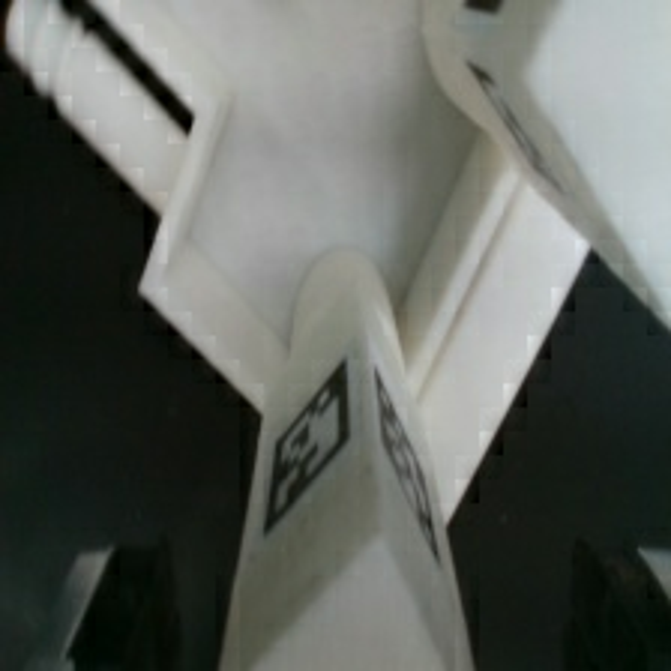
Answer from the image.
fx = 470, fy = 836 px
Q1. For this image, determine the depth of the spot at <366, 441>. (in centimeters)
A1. 7.9 centimetres

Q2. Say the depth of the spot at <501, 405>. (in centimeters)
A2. 13.1 centimetres

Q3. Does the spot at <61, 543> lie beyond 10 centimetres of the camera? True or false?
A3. True

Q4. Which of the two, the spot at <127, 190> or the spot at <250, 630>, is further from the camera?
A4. The spot at <127, 190>

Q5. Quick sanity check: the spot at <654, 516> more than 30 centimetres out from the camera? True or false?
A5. False

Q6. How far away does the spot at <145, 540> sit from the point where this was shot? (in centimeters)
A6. 17.2 centimetres

